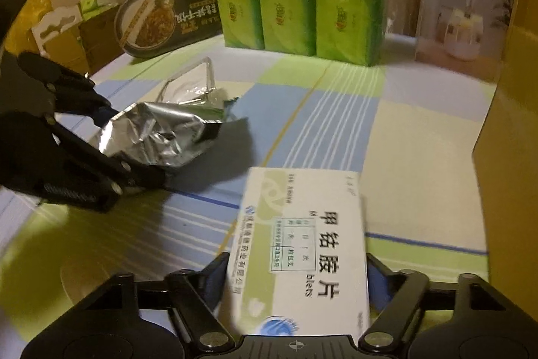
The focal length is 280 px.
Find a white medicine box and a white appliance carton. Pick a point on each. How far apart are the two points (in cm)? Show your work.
White medicine box: at (300, 254), depth ~ 12.5 cm
White appliance carton: at (466, 17), depth ~ 27.9 cm
Gap across the image ~ 35.3 cm
Depth gap = 27.9 - 12.5 = 15.4 cm
Straight-line distance = sqrt(gap across the image**2 + depth gap**2) = sqrt(35.3**2 + 15.4**2) = 38.5 cm
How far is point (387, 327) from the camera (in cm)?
6.3
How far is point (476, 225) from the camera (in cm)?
17.4
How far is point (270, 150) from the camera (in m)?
0.232
